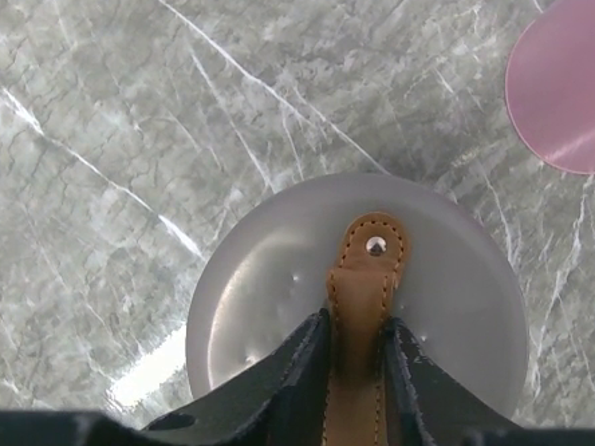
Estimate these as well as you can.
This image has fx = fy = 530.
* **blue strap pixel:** Blue strap not found.
